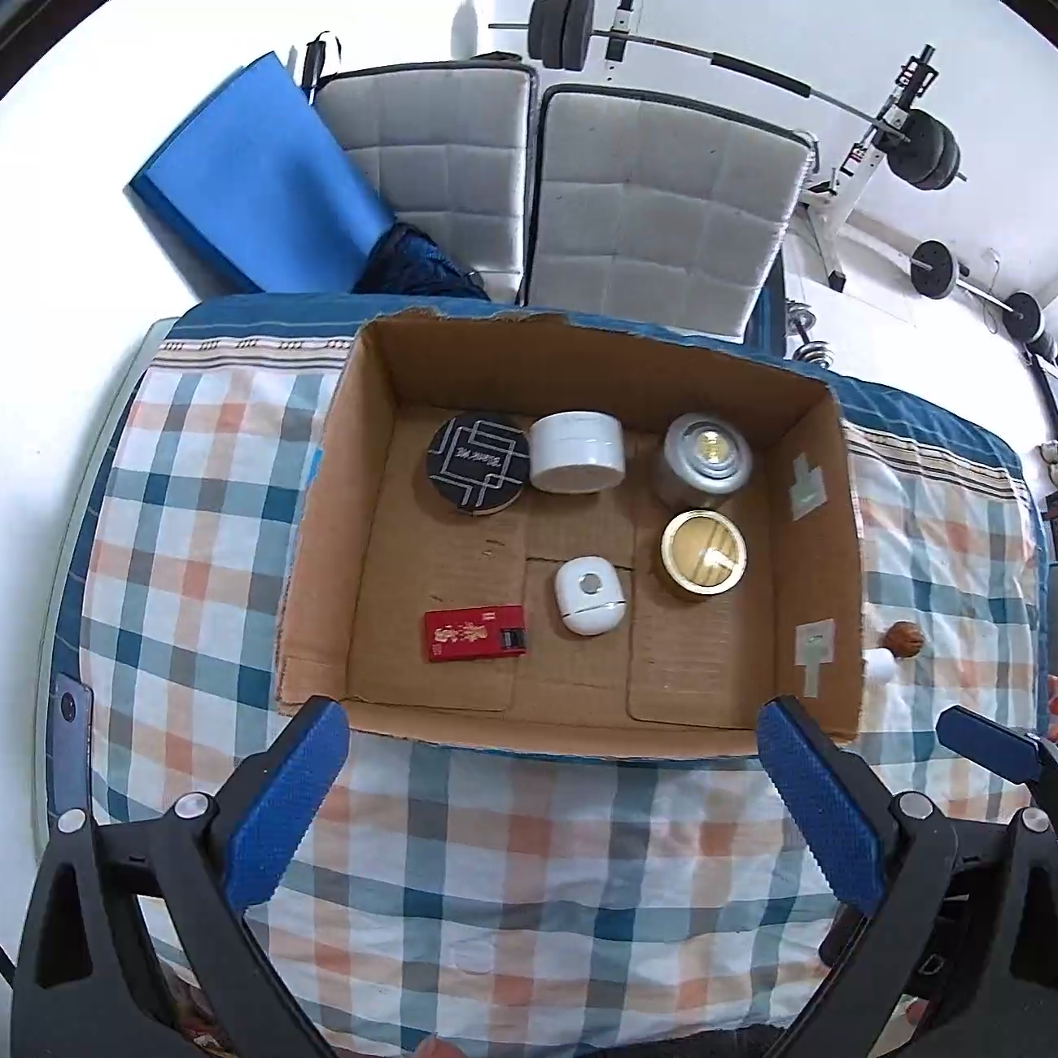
How wide is the small red packet @ (481, 630) from the gripper's point of view, in cm? Number only. 3.4
Estimate depth: the black round disc @ (933, 269). I need it in cm. Number only. 141.4
Tell me the distance from the viewpoint to the small red packet @ (481, 630). I need it in cm. Number only. 33.1
What's the z-distance of the cardboard box @ (679, 681) from the camera, in cm? Number only. 34.5
Measure the small red packet @ (481, 630) for me, longest side. I need it in cm. Number only. 6.7
What's the distance from my viewpoint to the walnut @ (906, 640), in cm? Number only. 34.8
